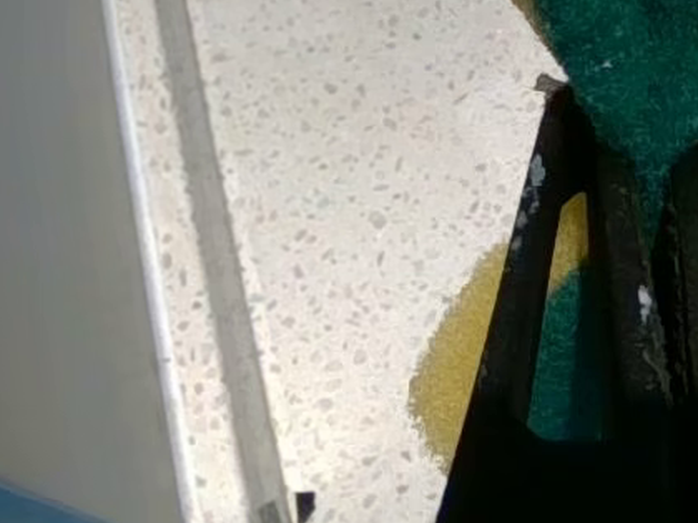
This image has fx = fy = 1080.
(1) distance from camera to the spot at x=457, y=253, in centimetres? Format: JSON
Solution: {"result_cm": 33.4}
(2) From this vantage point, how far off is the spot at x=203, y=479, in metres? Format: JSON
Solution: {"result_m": 0.281}
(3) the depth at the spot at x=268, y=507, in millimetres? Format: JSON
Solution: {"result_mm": 297}
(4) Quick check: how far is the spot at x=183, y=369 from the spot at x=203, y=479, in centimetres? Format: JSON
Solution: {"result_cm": 2.8}
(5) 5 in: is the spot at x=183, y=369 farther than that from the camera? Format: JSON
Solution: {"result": true}
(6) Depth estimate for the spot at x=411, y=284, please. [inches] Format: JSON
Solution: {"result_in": 13.1}
